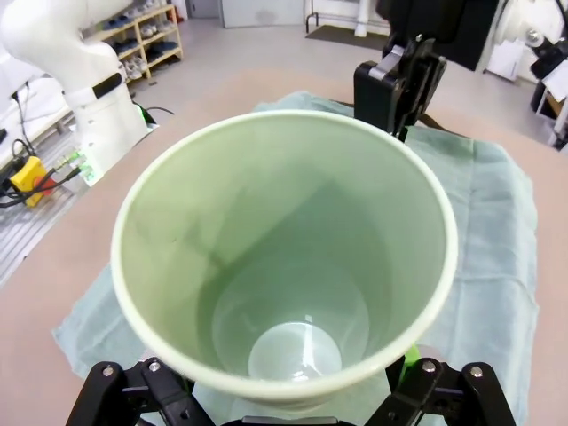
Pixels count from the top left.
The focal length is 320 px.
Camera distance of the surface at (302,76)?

0.50m.

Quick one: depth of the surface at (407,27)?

0.17m.

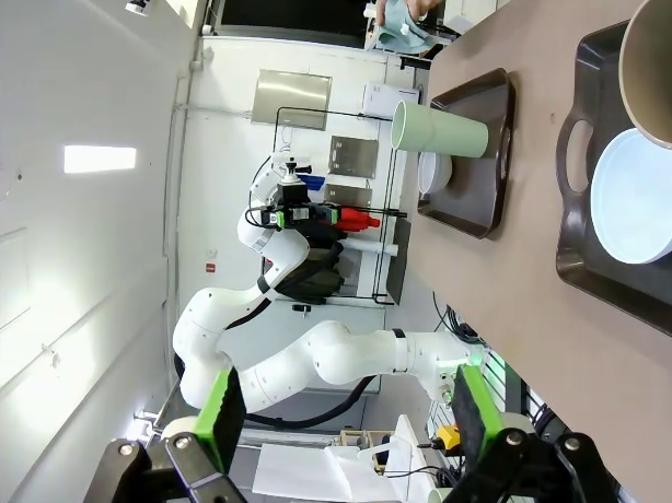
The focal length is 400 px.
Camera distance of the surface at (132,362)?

3.30m.

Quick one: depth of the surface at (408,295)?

3.76m.

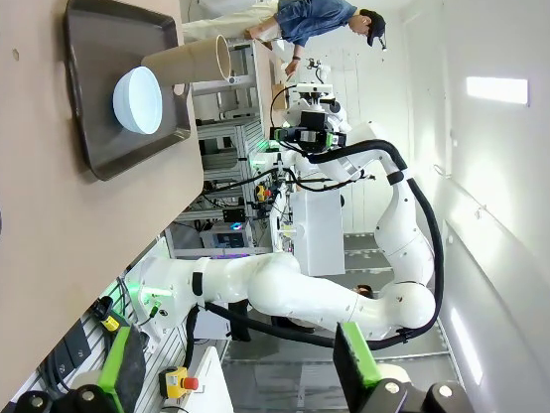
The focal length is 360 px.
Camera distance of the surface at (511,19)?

2.14m.

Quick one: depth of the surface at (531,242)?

2.20m.

